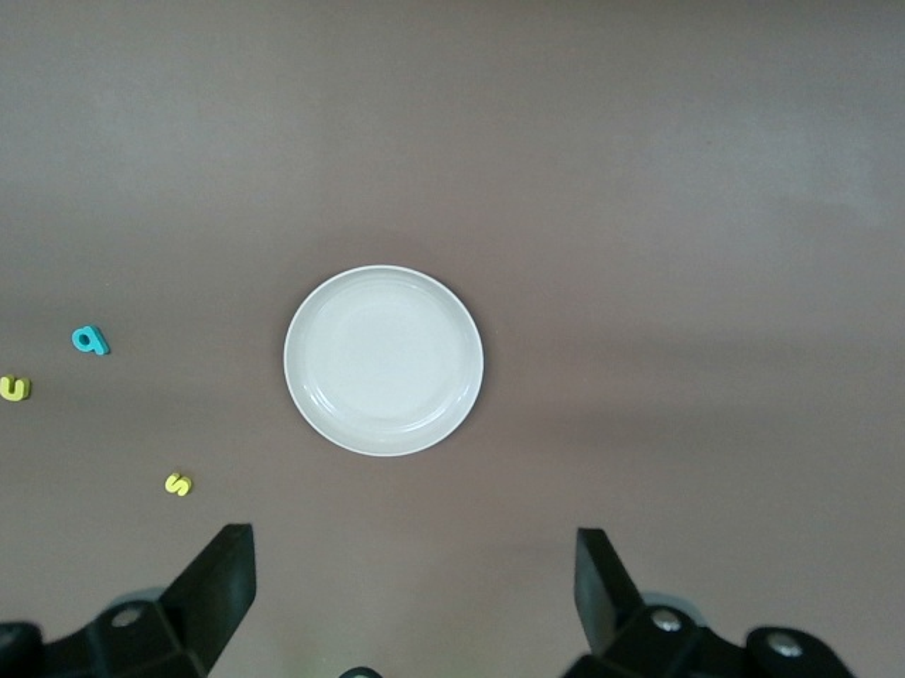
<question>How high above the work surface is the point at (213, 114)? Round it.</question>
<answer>Its height is 0.00 metres.</answer>
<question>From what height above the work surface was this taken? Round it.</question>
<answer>The camera is at 0.56 metres.</answer>
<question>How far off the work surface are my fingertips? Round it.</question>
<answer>The drop is 0.41 metres.</answer>
